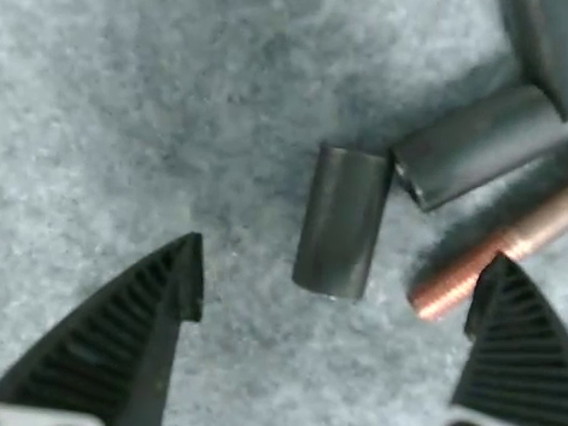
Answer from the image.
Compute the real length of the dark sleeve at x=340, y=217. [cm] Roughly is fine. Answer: About 3 centimetres.
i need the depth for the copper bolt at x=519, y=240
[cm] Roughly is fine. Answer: About 12 centimetres.
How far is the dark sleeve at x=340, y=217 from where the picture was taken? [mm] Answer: About 122 millimetres.
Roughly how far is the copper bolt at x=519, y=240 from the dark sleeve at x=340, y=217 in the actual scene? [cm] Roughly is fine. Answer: About 4 centimetres.
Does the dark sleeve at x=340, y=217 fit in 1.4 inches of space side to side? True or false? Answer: True.
